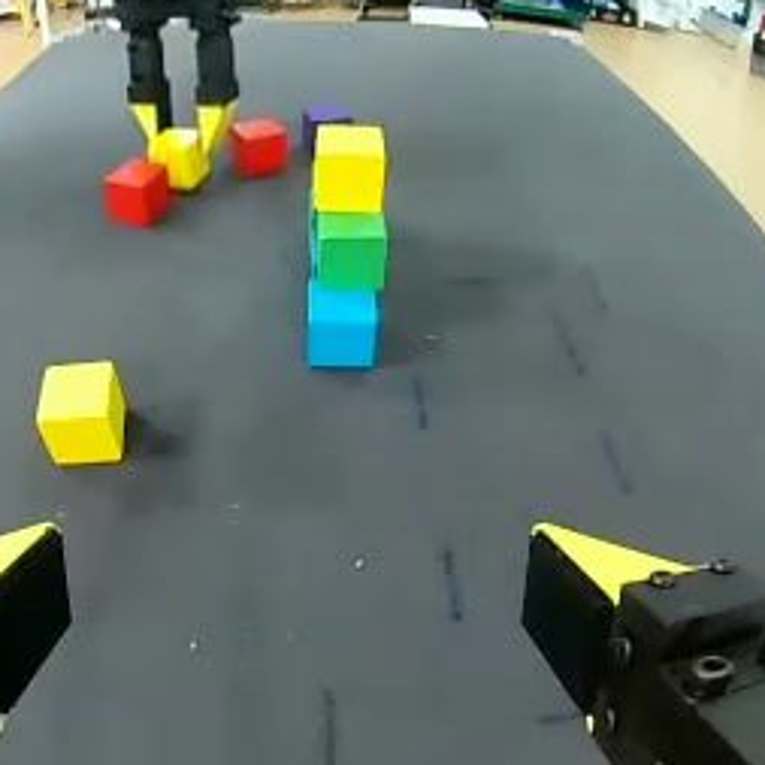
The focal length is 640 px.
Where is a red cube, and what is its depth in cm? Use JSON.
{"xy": [134, 188], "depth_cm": 37.4}
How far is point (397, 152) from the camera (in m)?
0.47
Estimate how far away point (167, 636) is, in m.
0.20
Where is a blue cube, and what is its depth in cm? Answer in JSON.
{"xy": [343, 319], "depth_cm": 28.1}
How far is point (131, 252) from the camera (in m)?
0.37
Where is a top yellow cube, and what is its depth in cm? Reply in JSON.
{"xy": [349, 152], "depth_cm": 27.1}
